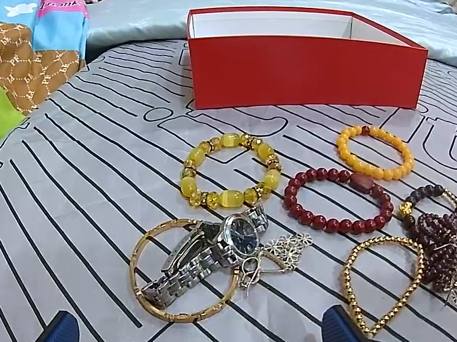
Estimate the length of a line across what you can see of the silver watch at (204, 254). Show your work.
Real span ≈ 2.4 cm
Endpoints: (190, 229), (214, 271)
Span in the image = √((214 - 190)² + (271 - 229)²) = 48 px
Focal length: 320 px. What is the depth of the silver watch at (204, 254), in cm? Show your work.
Distance = focal length · real span / span in the image = 320 · 2.4 / 48 = 16.0 cm
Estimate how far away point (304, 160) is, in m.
0.211
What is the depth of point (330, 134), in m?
0.231
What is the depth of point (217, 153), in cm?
22.5
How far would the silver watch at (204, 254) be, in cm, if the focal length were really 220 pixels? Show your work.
Distance = focal length · real span / span in the image = 220 · 2.4 / 48 = 11.0 cm
